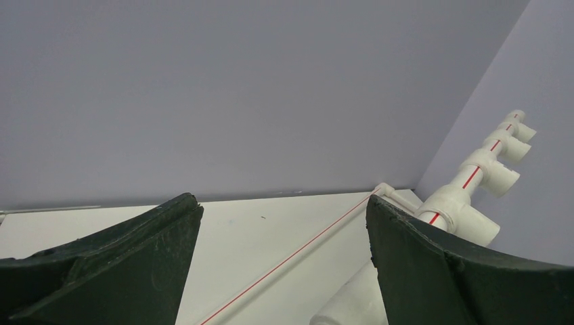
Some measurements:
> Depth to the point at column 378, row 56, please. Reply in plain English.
I'd say 68.1 centimeters.
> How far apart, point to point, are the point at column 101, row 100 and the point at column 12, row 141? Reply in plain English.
Best guess: 17.3 centimeters.
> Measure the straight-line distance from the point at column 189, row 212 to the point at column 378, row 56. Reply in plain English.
They're about 66.2 centimeters apart.
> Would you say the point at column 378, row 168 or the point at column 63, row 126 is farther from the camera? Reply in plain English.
That would be the point at column 378, row 168.
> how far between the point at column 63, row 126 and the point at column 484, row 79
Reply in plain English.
Approximately 105.0 centimeters.
